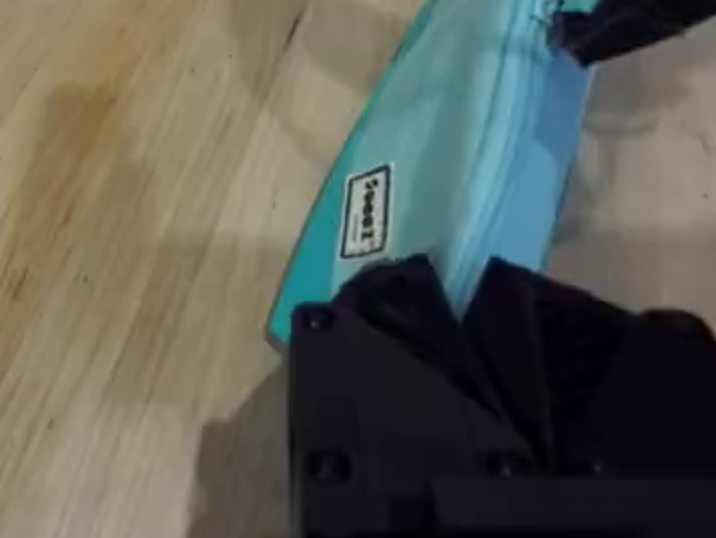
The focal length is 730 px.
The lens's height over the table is 23 centimetres.
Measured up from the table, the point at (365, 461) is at 13 centimetres.
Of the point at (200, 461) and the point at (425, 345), the point at (200, 461) is lower.
